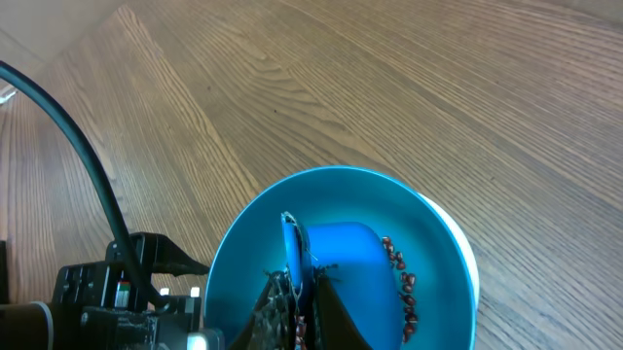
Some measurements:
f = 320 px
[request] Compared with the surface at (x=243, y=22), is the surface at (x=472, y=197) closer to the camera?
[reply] yes
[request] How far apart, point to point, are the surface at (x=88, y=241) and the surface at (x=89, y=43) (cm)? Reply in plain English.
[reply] The distance separating the surface at (x=88, y=241) and the surface at (x=89, y=43) is roughly 49.7 centimeters.
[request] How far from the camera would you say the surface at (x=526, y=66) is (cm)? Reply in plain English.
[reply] The distance between the lens and the surface at (x=526, y=66) is 31.7 centimeters.
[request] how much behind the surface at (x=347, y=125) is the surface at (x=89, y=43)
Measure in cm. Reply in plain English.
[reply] With the surface at (x=347, y=125) set to zero depth, the surface at (x=89, y=43) sits at 32.7 centimeters.
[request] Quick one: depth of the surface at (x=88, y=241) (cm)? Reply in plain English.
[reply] The depth of the surface at (x=88, y=241) is 42.6 centimeters.
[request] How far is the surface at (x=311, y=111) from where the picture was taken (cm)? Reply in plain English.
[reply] The depth of the surface at (x=311, y=111) is 38.8 centimeters.
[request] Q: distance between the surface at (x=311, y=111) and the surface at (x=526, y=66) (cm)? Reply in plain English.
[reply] A straight line from the surface at (x=311, y=111) to the surface at (x=526, y=66) would be 23.1 centimeters long.
